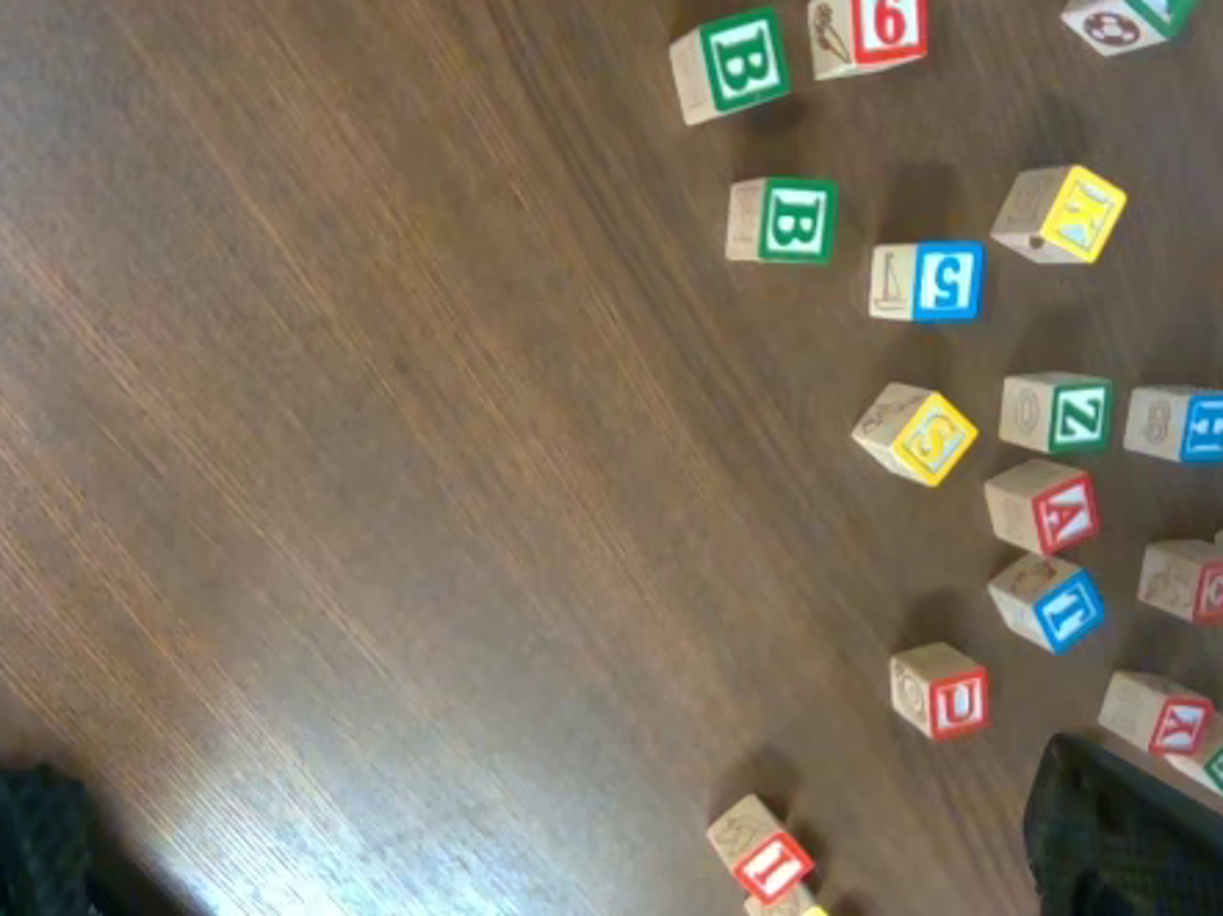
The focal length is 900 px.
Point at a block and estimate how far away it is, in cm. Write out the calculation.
Position in the image: (1066, 203)
Opposite edges: (1011, 190), (1107, 238)
Size in the image = sqrt((1107 - 1011)^2 + (238 - 190)^2) = 107 px
Actual size ≈ 4.3 cm
Distance from the camera = focal length * actual size / size in the image = 900 * 4.3 / 107 = 36.2 cm
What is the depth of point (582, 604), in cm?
39.1
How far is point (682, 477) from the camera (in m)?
0.387
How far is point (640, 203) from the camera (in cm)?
35.5
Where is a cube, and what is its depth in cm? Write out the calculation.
Position in the image: (911, 433)
Opposite edges: (878, 402), (954, 466)
Size in the image = sqrt((954 - 878)^2 + (466 - 402)^2) = 99 px
Actual size ≈ 4.1 cm
Distance from the camera = focal length * actual size / size in the image = 900 * 4.1 / 99 = 37.3 cm
